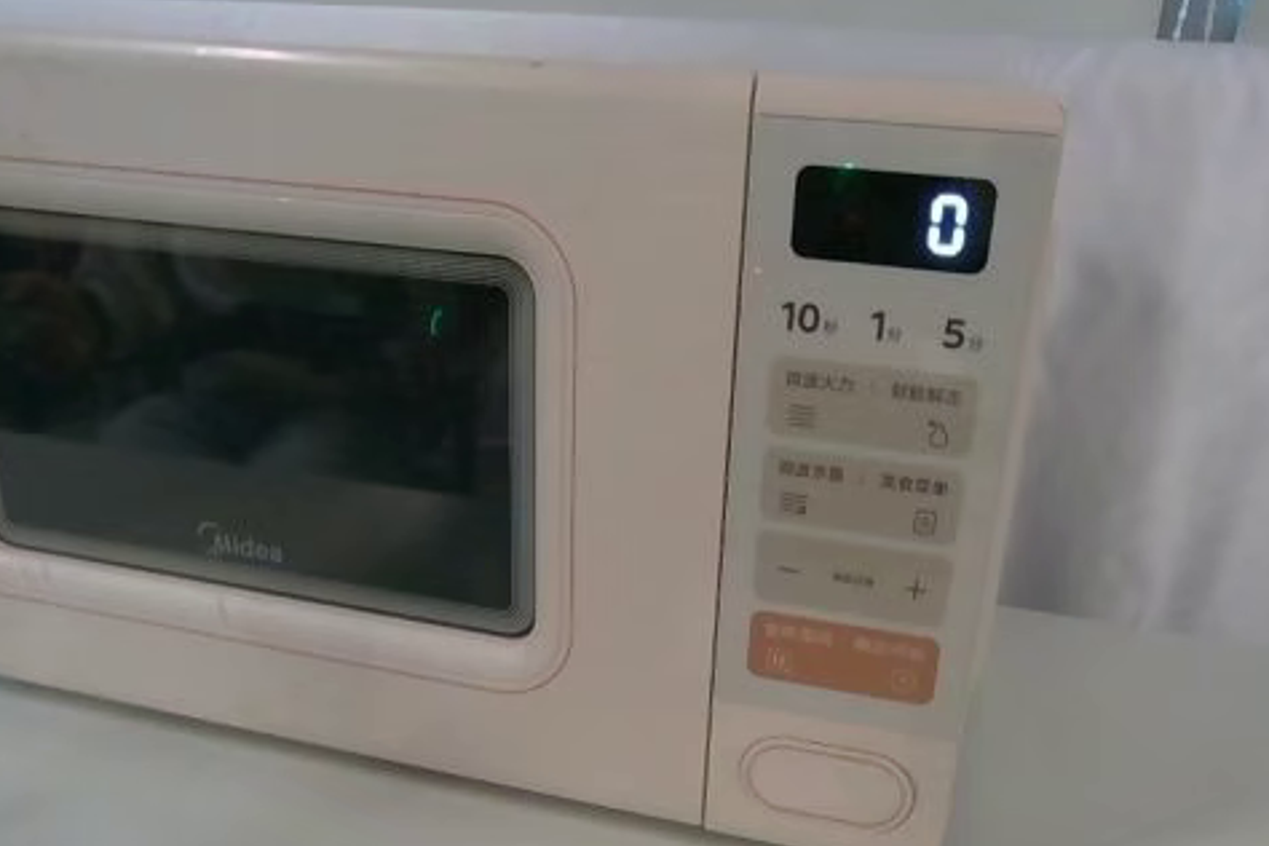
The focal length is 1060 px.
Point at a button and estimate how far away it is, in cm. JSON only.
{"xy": [804, 777], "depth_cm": 35.0}
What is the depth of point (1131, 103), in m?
0.579
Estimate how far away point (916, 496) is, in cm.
30.6
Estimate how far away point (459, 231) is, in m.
0.312
